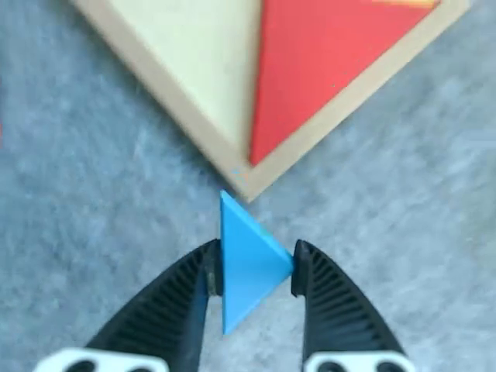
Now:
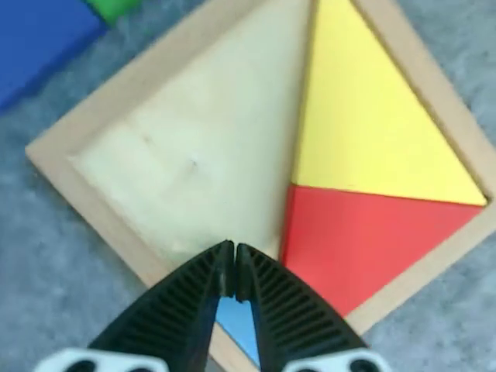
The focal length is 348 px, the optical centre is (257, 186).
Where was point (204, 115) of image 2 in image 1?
out of view
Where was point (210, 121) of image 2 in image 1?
out of view
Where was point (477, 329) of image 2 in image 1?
[435, 138]
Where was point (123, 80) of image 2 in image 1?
out of view
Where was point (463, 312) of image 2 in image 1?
[421, 122]
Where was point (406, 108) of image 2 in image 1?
out of view
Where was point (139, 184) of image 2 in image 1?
out of view
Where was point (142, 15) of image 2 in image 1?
out of view
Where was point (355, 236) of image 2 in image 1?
[321, 39]
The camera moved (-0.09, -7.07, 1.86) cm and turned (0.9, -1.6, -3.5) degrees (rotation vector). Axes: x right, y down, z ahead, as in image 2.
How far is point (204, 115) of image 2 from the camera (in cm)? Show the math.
Match in image 1: out of view, so can't triangulate
Depth by eye ≈ 11.5 cm
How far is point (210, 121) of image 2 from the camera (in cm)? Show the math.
Match in image 1: out of view, so can't triangulate
Depth by eye ≈ 11.6 cm
